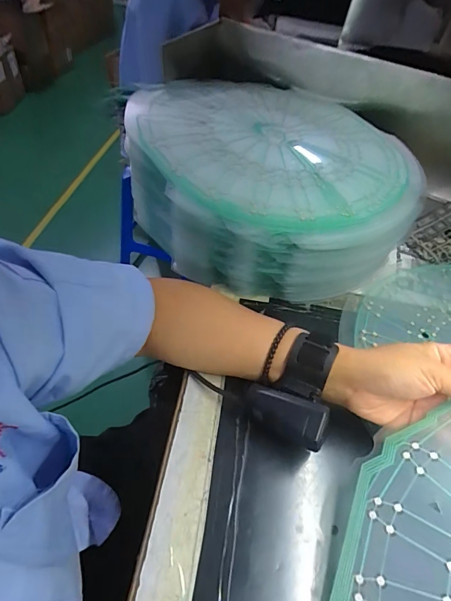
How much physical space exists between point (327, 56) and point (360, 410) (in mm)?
523

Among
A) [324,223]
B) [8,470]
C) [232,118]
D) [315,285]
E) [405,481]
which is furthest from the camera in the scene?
[232,118]

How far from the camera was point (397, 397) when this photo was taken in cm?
28.8

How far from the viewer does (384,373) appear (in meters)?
0.286

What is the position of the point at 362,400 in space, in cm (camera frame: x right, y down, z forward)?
(11.1, 8.1, 29.5)

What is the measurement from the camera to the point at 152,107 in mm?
460

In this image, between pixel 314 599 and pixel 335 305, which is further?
pixel 335 305

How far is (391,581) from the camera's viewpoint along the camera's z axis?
24.0cm

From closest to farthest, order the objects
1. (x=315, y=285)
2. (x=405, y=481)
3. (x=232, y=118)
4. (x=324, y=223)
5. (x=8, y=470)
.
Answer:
1. (x=8, y=470)
2. (x=405, y=481)
3. (x=324, y=223)
4. (x=315, y=285)
5. (x=232, y=118)

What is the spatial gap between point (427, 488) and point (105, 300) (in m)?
0.279

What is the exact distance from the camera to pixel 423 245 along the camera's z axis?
522 millimetres

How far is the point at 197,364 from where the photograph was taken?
34.2 centimetres

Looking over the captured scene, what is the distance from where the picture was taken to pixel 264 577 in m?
0.257

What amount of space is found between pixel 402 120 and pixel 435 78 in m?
0.064

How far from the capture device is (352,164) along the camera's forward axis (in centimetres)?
45.3

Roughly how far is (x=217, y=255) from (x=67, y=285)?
0.574ft

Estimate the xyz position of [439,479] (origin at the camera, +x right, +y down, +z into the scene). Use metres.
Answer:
(0.155, 0.129, 0.262)

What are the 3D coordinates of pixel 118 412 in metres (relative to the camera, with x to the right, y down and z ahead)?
(-0.253, 0.263, 0.856)

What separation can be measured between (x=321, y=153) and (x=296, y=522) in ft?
1.315

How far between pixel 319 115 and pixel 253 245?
0.973 ft

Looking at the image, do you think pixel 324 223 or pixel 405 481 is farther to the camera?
pixel 324 223

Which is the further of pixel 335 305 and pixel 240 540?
pixel 335 305

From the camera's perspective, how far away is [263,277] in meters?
0.409
